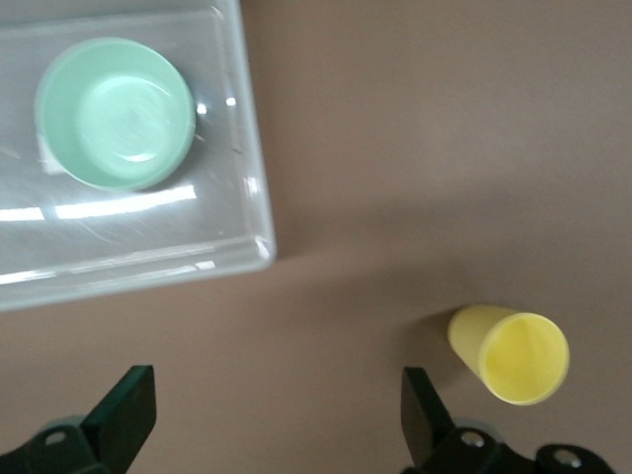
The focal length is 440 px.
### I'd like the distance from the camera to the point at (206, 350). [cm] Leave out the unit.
40.7

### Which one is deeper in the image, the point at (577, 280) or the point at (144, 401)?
point at (577, 280)

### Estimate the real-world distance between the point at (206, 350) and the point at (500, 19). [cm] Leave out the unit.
42.8

